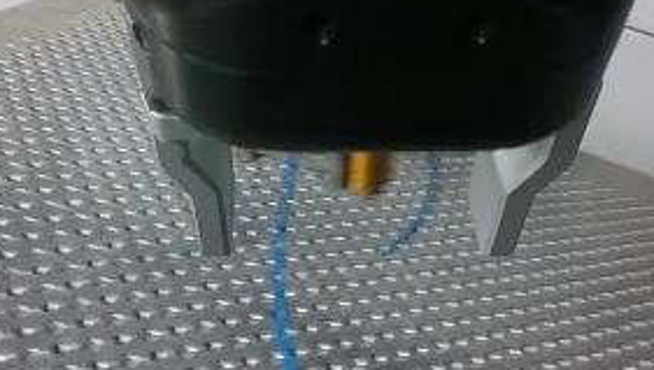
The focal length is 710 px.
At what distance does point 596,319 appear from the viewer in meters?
0.463

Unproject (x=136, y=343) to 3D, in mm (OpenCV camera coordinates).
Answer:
(-93, 77, 342)

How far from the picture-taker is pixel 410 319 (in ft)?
1.353

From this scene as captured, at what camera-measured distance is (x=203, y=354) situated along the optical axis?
347mm

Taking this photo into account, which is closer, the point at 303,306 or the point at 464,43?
the point at 464,43

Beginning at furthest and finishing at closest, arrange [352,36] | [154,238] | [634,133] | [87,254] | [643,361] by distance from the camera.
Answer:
[634,133], [643,361], [154,238], [87,254], [352,36]

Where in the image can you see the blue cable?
(282, 306)

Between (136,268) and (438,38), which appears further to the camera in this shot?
(136,268)

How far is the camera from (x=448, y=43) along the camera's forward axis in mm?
83

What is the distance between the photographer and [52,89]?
0.525 metres

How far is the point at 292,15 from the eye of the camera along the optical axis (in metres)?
0.079

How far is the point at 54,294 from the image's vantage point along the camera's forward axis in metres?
0.354

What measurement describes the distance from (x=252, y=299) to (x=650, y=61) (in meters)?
0.873

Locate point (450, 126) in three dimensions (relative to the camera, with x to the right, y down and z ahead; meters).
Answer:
(0.016, -0.008, 0.092)

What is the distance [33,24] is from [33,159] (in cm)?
21.7

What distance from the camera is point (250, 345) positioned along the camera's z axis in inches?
14.19

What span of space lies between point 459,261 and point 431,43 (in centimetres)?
40.6

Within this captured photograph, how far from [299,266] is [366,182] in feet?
0.533
